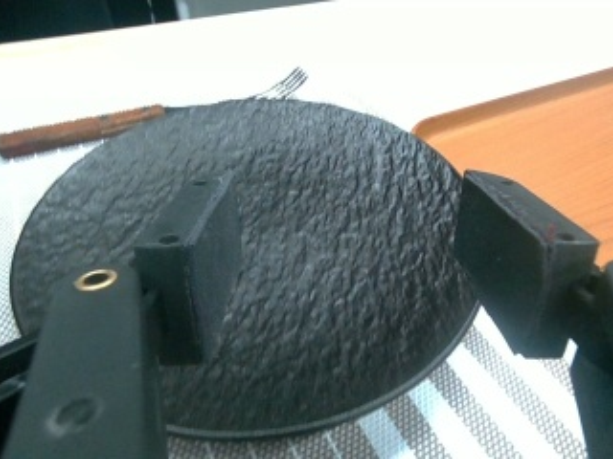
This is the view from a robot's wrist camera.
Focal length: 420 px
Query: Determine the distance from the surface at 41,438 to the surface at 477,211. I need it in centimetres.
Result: 9.3 centimeters
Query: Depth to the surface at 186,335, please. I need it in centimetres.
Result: 8.1 centimeters
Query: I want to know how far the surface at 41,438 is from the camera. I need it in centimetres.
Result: 4.8 centimeters
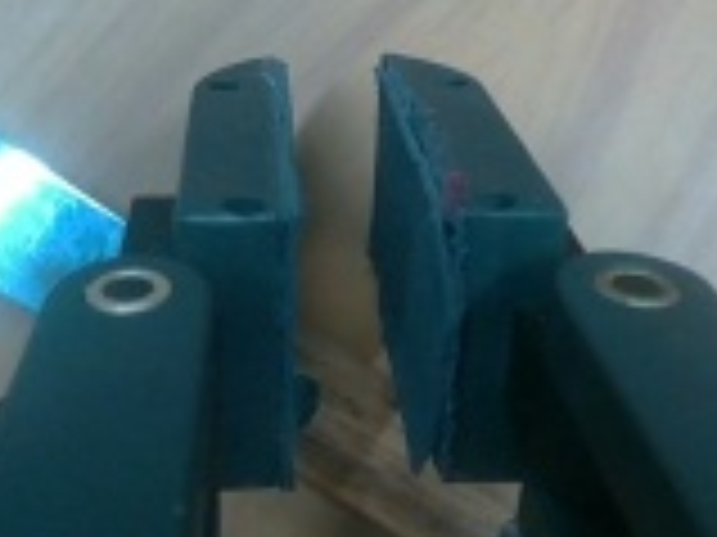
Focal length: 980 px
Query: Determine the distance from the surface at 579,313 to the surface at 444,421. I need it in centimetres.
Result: 2.0 centimeters
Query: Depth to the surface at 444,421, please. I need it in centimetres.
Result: 9.1 centimeters
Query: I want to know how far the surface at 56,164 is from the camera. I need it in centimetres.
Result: 13.1 centimeters
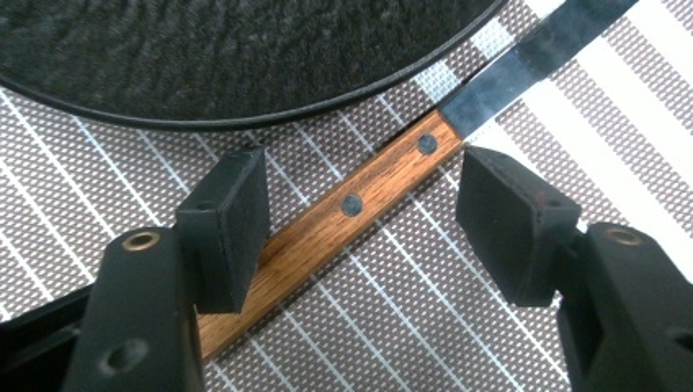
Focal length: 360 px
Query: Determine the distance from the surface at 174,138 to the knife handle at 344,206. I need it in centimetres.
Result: 6.9 centimeters
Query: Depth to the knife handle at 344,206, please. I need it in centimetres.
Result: 12.6 centimeters
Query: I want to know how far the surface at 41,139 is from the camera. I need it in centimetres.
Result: 13.2 centimeters
